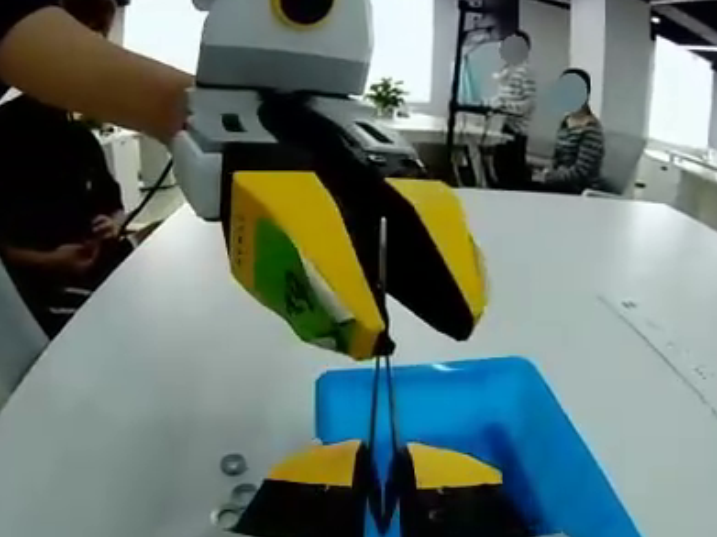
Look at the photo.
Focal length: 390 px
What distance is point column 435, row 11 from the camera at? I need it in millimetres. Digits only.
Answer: 3701
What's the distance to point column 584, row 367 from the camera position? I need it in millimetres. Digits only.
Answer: 269
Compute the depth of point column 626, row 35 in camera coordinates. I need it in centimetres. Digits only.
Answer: 282.9
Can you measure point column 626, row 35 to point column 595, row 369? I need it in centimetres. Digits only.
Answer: 448.1
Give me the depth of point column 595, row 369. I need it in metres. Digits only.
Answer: 0.266
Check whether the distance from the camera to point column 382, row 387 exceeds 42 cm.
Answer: No
